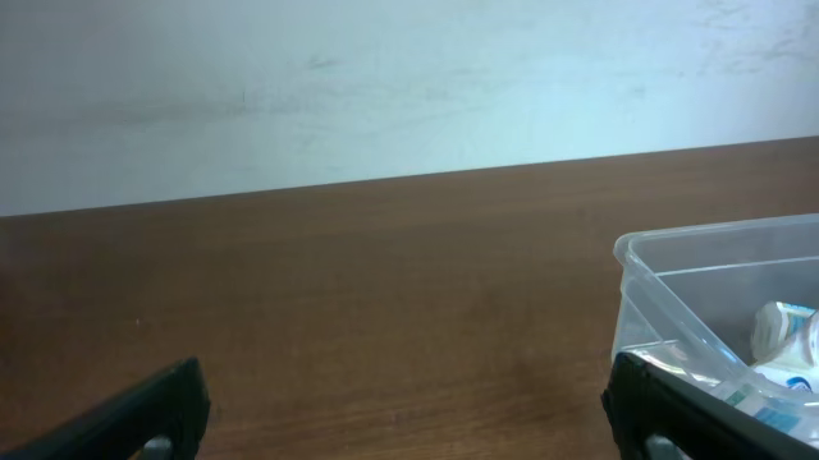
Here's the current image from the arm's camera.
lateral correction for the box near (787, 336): right
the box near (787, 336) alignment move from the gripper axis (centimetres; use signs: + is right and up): (23.6, -10.0)
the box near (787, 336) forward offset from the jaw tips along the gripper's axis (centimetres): 13.1
